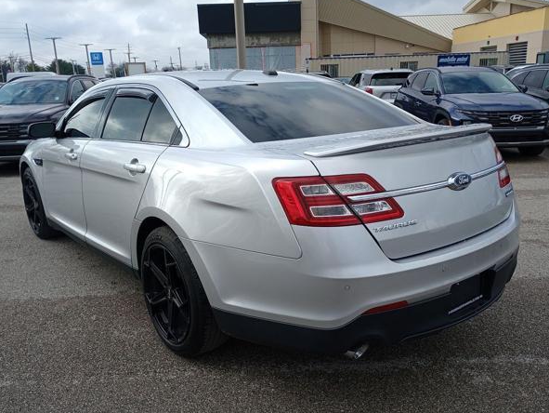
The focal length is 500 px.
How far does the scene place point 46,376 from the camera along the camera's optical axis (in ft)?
9.14

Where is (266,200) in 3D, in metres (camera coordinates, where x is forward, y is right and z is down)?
(2.17, -0.04, -0.03)

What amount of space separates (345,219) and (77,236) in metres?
2.72

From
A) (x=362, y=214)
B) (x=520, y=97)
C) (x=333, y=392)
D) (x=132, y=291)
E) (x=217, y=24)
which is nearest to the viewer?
(x=362, y=214)

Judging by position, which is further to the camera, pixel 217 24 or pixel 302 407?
pixel 217 24

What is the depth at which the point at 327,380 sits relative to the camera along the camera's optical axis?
8.75ft

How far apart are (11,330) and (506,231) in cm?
314

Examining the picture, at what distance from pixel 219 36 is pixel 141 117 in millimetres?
42118

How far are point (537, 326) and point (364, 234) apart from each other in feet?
5.85

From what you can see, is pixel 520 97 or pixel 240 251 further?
pixel 520 97

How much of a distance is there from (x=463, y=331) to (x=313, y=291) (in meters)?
1.52

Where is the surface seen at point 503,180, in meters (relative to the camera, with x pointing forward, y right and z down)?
(2.76, 1.27, -0.14)

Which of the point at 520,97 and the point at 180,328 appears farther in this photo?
the point at 520,97

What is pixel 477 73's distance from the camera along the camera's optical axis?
33.3ft

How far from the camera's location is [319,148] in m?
2.31

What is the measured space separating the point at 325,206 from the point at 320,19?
151ft

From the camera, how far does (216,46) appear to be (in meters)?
43.1

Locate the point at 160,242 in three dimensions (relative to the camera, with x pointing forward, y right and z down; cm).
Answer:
(276, -63, 20)

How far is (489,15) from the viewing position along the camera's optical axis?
5311 centimetres

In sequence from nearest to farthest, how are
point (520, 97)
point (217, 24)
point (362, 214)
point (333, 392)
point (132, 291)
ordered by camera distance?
point (362, 214) → point (333, 392) → point (132, 291) → point (520, 97) → point (217, 24)

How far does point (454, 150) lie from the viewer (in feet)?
8.11

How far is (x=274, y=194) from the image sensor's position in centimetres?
215

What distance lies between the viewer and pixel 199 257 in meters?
2.47
